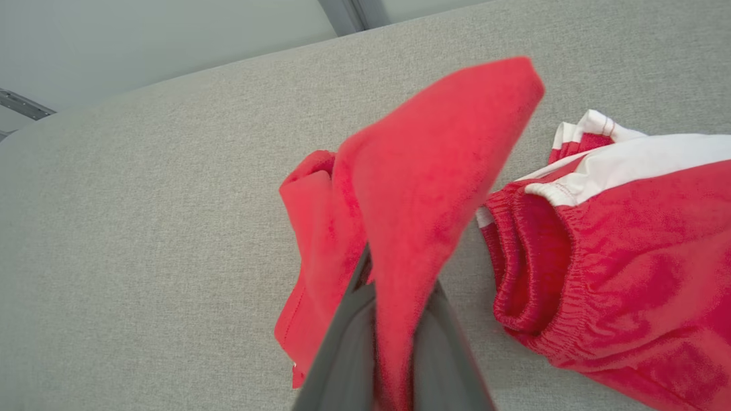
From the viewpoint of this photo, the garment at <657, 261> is 13.9 centimeters away.
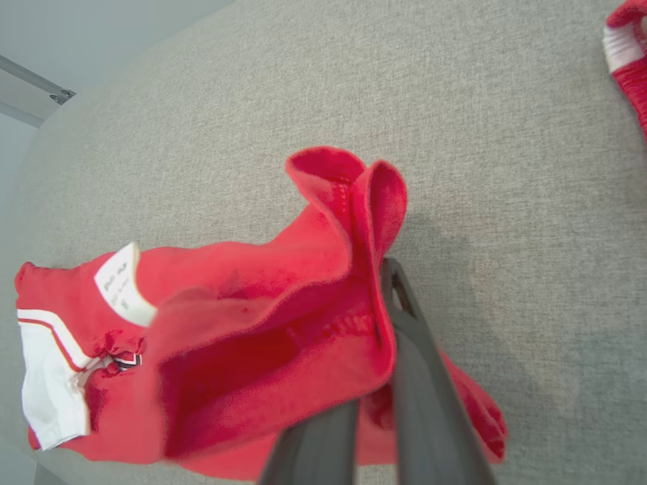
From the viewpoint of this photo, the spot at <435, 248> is 14.7 centimeters away.
